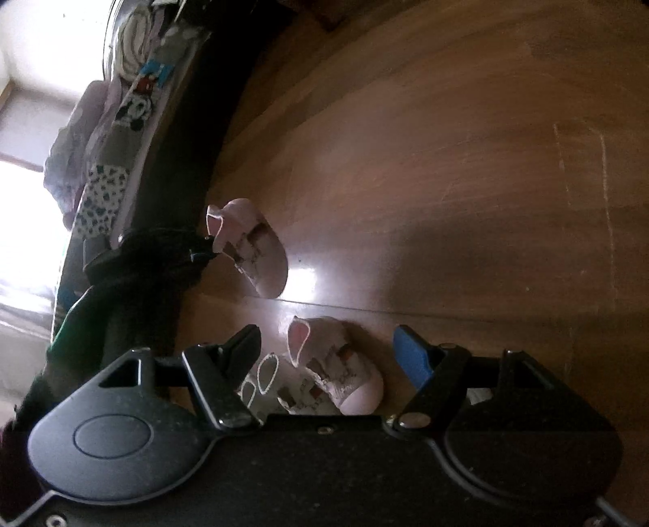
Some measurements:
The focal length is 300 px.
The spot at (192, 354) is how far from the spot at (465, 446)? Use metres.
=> Somewhere around 0.088 metres.
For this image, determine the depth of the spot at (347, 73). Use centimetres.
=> 51.5 centimetres.
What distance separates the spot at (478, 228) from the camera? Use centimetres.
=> About 27.2 centimetres from the camera.
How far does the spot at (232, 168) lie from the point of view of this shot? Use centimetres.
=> The camera is 90.1 centimetres from the spot at (232, 168).
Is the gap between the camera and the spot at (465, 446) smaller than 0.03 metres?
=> No.
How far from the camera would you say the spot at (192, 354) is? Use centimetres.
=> Looks like 9.5 centimetres.
